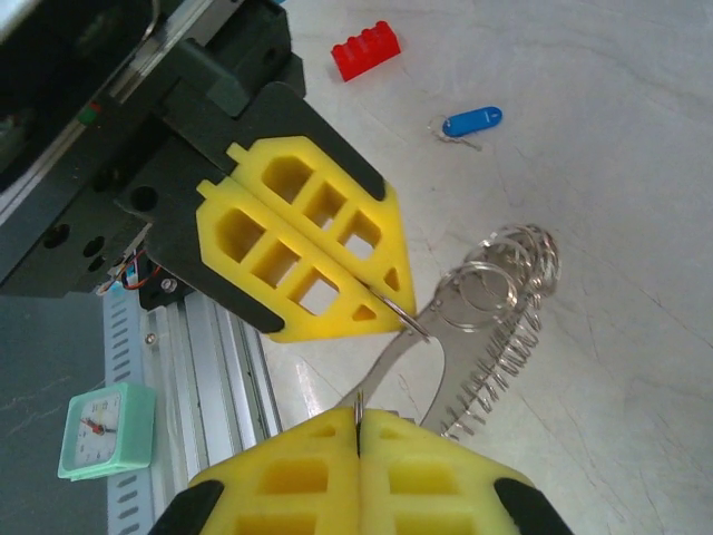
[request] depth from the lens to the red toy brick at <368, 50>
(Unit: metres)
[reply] 0.429 m
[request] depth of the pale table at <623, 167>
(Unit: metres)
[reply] 0.306 m
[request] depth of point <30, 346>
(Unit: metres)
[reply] 0.434 m
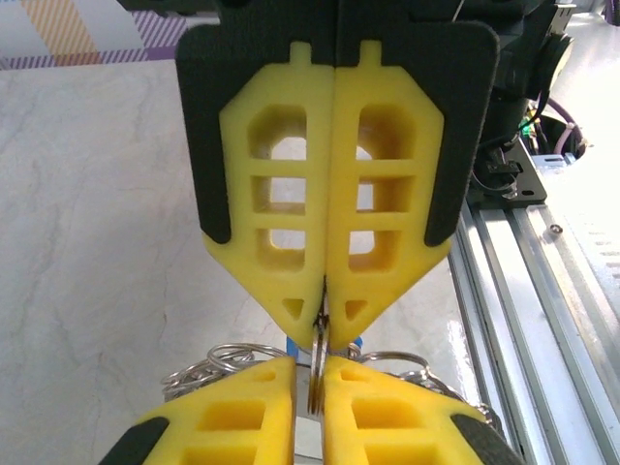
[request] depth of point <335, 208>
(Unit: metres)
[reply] 0.075 m
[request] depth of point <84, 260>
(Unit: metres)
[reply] 0.354 m
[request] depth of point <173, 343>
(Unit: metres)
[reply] 0.295 m
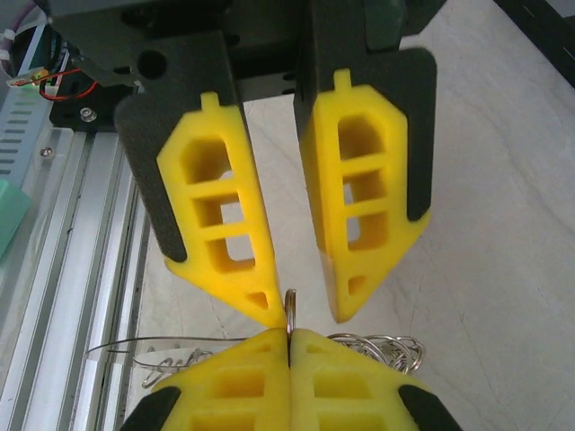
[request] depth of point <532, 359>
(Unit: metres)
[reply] 0.275 m
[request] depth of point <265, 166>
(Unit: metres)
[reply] 0.330 m
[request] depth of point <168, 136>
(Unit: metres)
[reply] 0.077 m
